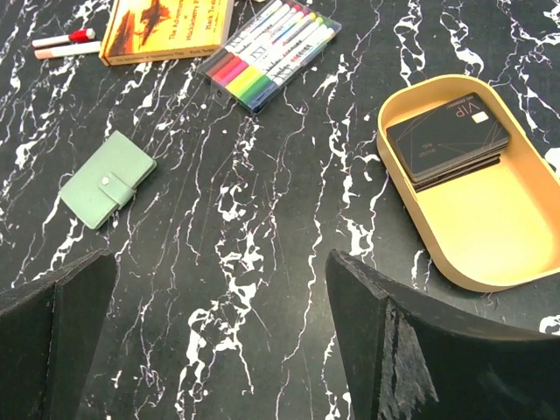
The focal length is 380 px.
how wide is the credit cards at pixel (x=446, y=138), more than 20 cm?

nope

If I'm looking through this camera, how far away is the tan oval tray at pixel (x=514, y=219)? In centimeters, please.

31.8 cm

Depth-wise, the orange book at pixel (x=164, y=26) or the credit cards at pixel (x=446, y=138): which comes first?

the credit cards

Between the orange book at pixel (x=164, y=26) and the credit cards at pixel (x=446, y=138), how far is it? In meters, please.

0.375 m

